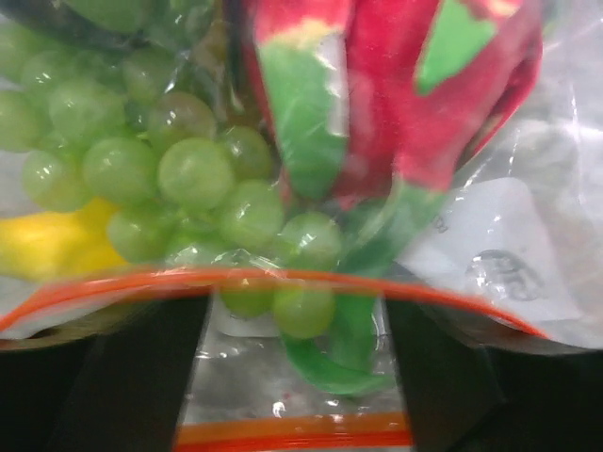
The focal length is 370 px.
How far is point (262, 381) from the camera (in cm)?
15.5
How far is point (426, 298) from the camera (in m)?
0.102
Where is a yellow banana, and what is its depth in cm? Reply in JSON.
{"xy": [47, 245], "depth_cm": 10.8}
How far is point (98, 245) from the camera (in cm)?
11.0
